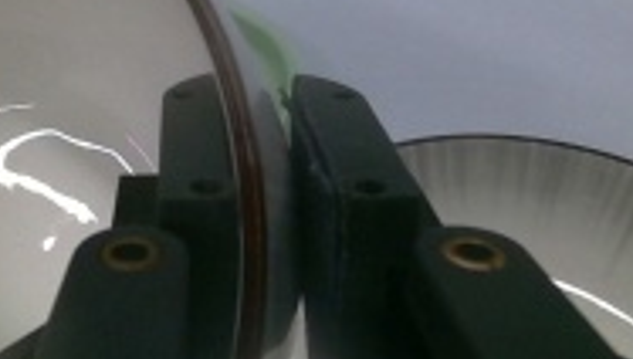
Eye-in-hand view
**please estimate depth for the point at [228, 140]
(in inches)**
It's 3.2 in away.

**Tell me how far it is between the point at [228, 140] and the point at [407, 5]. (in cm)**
About 20.7 cm apart.

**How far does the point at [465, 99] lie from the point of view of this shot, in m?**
About 0.254 m from the camera.

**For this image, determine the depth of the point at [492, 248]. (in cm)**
Approximately 7.5 cm.

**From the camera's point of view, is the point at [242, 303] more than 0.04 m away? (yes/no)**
yes

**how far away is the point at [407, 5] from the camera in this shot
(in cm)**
27.5 cm, roughly.

